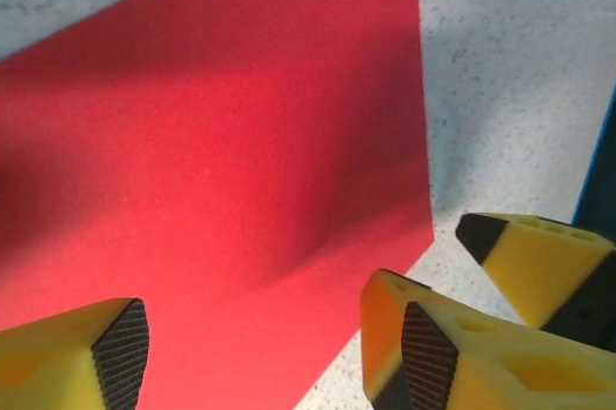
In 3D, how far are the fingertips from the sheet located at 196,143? About 5.4 centimetres.
